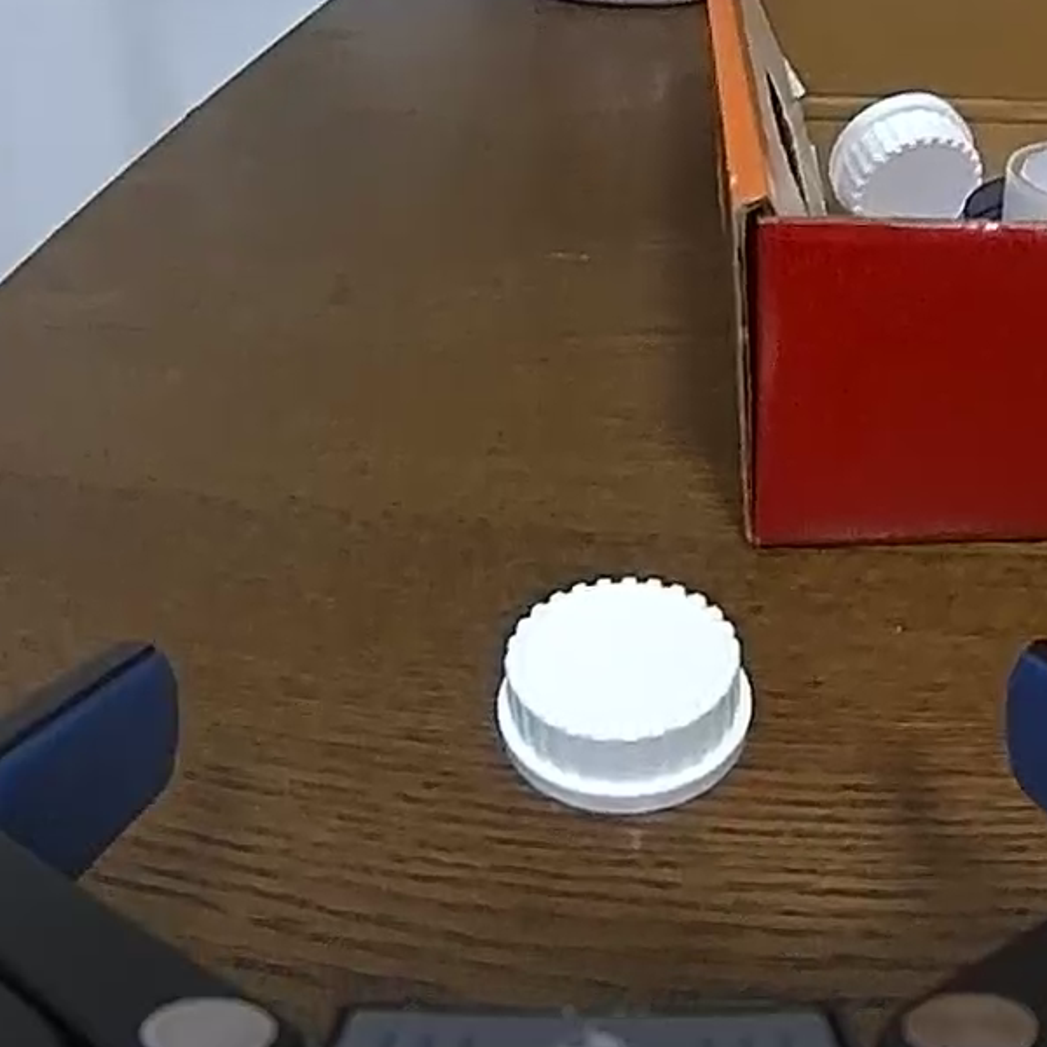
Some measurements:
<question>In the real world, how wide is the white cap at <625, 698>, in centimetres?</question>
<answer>It's about 4.0 cm across.</answer>
